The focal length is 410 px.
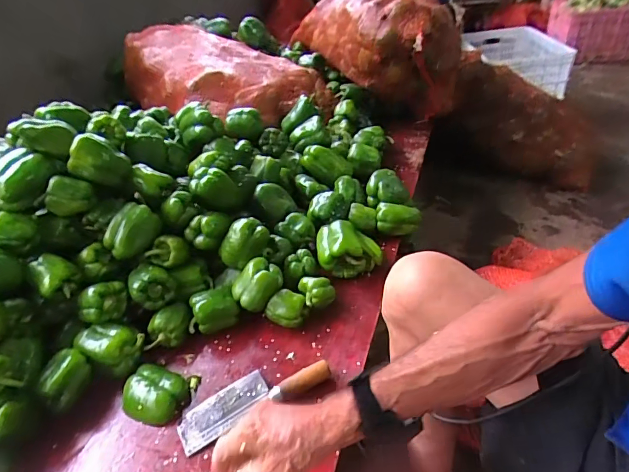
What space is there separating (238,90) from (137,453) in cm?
88.8

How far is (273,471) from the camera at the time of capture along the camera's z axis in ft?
1.286

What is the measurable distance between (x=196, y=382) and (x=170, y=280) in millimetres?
173

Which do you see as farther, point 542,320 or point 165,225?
point 165,225

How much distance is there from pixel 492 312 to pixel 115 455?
0.513 meters

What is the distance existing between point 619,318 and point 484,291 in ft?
0.475

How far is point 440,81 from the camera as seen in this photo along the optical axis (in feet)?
4.144

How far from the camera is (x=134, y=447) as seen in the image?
1.838ft

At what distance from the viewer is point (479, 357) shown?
0.376 metres

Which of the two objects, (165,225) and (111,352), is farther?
(165,225)

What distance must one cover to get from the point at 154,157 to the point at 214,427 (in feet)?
1.736

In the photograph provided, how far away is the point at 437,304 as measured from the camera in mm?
467

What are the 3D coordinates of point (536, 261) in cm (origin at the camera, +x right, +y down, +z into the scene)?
(59.8, 6.9, 111.3)

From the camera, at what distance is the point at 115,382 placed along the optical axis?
0.630 m

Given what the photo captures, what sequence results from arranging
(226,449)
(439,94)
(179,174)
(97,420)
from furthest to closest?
(439,94), (179,174), (97,420), (226,449)

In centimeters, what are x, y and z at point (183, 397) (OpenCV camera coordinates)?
(-19.1, 23.6, 60.3)

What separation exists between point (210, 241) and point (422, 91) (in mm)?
871

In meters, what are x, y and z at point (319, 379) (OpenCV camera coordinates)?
(0.007, 0.206, 0.593)

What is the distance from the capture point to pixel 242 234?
71.1 cm

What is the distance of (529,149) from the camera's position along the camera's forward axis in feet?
4.723

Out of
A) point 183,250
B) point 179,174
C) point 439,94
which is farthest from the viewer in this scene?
point 439,94

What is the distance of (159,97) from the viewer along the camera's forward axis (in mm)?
1177

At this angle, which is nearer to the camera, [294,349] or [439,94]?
[294,349]
